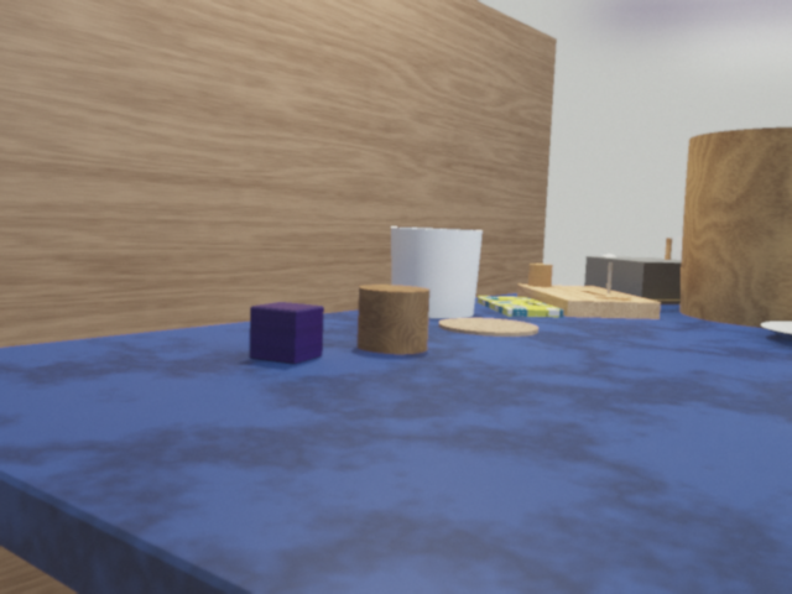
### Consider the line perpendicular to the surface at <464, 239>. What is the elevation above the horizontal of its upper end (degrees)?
2

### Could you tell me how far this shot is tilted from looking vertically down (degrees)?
84

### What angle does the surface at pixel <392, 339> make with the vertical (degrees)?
0

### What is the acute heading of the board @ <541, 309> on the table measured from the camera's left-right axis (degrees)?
81

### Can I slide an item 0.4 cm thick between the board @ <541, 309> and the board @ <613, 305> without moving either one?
Yes

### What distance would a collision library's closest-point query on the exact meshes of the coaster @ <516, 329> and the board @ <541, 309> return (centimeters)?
6.6

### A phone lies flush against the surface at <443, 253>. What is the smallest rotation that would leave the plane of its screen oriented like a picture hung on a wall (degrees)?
3

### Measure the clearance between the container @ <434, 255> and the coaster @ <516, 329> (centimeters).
2.9

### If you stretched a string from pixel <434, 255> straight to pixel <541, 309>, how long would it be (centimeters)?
14.5

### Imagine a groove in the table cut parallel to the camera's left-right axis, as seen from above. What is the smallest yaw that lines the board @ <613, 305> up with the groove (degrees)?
83

